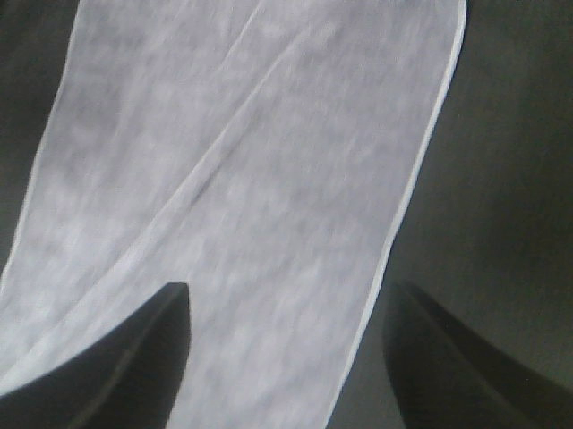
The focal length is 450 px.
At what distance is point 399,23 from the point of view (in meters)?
0.33

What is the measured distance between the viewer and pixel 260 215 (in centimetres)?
34.5

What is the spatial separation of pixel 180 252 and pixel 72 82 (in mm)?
174

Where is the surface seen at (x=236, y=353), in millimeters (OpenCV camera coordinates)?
(-38, 119, 345)

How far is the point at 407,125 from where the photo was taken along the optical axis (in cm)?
32.5

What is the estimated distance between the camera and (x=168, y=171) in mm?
362

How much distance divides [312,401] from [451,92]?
246 millimetres

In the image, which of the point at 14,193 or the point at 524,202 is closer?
the point at 524,202

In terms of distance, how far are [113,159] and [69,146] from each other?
0.04 metres

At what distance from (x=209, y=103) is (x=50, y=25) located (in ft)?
0.54

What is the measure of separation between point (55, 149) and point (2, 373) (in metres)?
0.20

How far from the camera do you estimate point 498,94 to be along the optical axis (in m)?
0.31

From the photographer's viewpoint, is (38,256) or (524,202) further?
(38,256)

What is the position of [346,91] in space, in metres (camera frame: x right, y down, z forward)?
(0.045, -0.080, 0.335)

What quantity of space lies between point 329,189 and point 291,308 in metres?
0.10

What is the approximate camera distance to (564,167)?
11.99 inches

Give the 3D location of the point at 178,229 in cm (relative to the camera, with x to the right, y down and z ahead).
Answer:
(-8.6, 2.4, 35.8)

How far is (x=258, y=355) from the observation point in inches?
13.45

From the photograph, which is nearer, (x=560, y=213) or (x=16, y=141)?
(x=560, y=213)

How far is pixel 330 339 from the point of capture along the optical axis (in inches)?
13.04

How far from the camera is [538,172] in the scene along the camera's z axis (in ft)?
1.01
